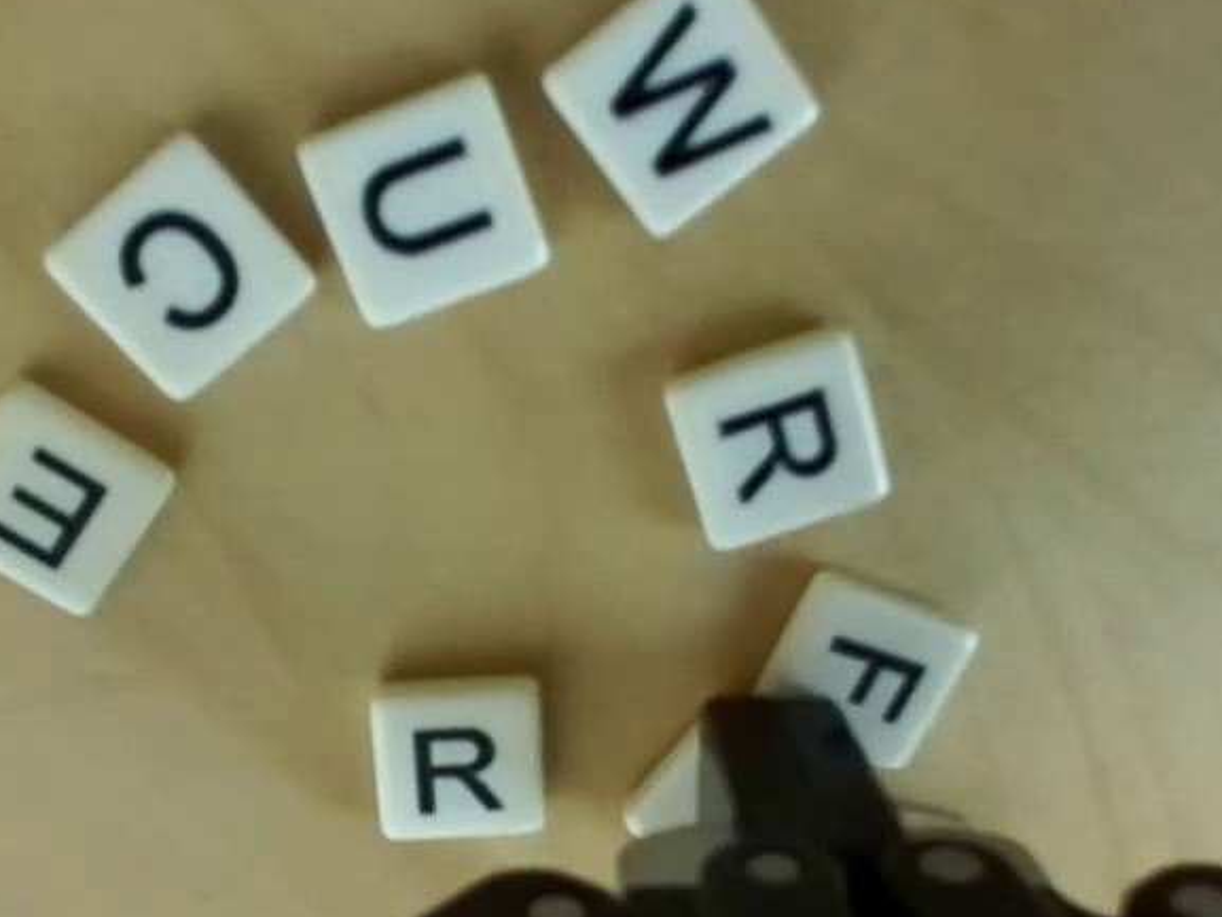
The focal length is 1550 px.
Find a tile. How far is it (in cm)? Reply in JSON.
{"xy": [411, 174], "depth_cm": 14.2}
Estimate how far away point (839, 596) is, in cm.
16.7
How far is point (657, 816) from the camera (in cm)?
17.6
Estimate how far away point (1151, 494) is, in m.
0.163
